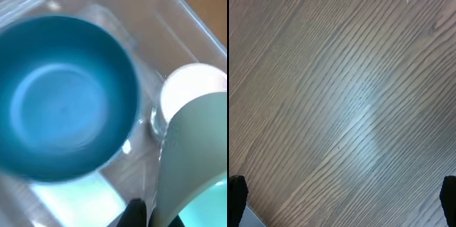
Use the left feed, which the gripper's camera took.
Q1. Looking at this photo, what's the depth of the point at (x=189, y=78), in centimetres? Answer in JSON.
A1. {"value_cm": 24.4}

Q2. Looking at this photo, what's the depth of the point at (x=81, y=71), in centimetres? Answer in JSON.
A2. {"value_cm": 35.4}

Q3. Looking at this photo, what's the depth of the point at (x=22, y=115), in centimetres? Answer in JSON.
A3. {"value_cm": 34.3}

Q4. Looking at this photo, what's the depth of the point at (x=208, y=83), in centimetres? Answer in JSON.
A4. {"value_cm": 24.0}

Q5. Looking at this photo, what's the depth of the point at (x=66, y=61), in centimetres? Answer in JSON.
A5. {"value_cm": 35.1}

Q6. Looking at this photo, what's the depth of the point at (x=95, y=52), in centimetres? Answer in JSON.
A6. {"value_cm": 33.2}

